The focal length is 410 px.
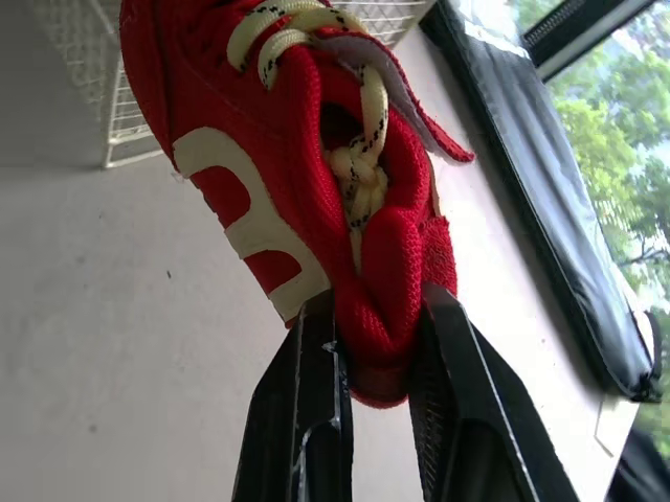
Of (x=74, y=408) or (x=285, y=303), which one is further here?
(x=74, y=408)

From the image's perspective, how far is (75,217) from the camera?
0.232m

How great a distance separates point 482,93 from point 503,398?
1.552ft

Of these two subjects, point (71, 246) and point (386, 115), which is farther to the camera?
point (71, 246)

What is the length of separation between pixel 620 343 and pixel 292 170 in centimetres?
47.4

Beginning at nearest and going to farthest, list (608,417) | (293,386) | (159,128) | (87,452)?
(293,386) < (159,128) < (87,452) < (608,417)

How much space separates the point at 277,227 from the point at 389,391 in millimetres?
47

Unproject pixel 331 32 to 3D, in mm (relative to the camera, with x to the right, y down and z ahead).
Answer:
(0, -51, 93)

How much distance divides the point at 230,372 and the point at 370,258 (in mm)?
192

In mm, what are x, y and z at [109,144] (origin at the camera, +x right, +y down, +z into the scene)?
(-134, -66, 244)

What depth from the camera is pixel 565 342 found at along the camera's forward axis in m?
0.426

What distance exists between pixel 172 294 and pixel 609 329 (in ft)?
1.416

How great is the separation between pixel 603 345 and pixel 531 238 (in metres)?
0.129

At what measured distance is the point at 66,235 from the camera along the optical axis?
226 millimetres

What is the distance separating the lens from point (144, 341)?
228 mm

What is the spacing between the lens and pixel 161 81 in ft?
0.383

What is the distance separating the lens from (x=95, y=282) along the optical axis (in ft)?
0.740

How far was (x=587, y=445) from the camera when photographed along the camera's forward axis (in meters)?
0.388

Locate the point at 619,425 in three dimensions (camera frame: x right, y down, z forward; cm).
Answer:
(30.4, 18.0, 42.4)

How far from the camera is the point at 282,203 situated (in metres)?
0.094

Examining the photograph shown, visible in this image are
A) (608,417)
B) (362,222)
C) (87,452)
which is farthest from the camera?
(608,417)

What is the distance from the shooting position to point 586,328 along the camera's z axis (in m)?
0.413
